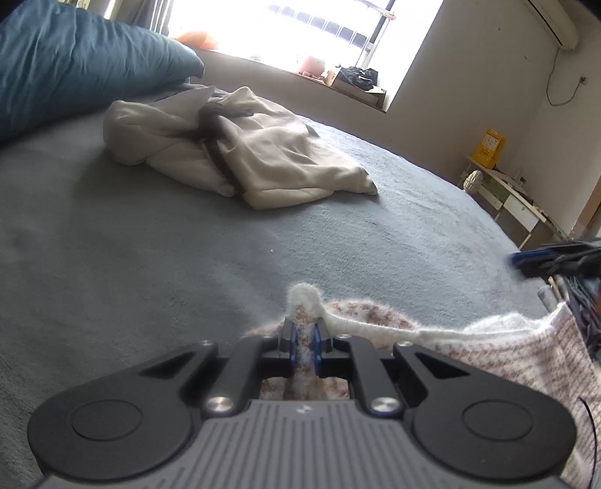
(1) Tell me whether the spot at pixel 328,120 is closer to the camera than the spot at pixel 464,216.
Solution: No
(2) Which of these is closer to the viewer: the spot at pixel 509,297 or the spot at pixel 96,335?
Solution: The spot at pixel 96,335
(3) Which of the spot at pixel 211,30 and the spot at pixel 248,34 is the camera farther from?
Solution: The spot at pixel 248,34
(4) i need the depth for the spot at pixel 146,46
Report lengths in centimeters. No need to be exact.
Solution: 48 centimeters
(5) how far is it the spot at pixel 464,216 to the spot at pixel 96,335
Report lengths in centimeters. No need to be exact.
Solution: 94 centimeters
